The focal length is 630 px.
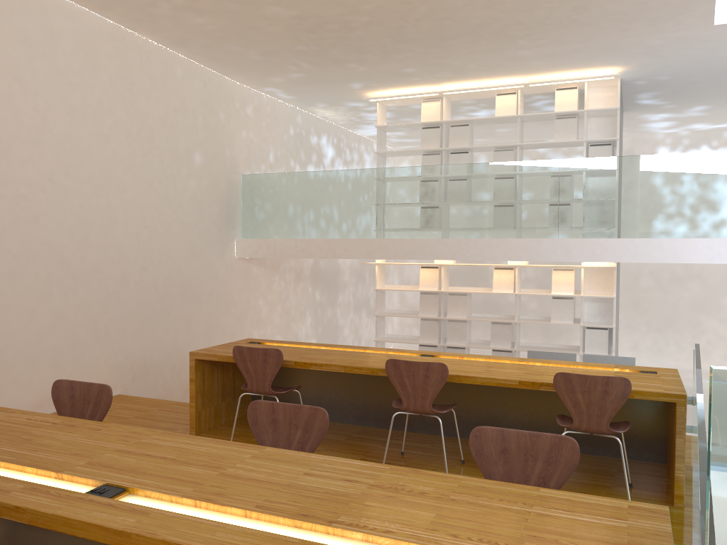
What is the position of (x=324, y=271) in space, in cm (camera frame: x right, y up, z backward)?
(-60, 2, -961)

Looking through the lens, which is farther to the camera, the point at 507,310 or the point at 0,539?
the point at 507,310

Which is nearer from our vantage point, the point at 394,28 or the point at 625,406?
the point at 625,406

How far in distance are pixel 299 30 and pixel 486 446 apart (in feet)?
15.4

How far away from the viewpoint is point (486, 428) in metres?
2.32

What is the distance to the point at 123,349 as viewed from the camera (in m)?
5.83

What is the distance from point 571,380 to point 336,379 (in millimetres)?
2027

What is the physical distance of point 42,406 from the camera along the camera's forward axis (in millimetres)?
5044

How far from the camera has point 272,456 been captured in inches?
88.6

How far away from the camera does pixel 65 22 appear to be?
517 cm

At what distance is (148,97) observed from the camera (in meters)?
6.06

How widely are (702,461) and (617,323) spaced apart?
6.60 metres

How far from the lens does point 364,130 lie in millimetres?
10356

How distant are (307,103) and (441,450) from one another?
5660mm

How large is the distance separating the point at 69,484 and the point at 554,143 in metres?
6.39

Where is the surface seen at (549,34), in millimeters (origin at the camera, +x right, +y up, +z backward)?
(1703, 2177, -5754)

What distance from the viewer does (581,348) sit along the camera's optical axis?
710 cm

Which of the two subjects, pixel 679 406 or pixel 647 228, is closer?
pixel 679 406

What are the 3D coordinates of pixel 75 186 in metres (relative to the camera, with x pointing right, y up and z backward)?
(-2.42, 0.73, -5.29)

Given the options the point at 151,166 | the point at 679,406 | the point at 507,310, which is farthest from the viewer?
the point at 507,310

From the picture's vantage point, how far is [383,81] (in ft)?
24.1

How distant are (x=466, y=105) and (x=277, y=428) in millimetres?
6782

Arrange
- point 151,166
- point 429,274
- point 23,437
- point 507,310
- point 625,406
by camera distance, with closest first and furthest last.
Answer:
point 23,437, point 625,406, point 151,166, point 429,274, point 507,310
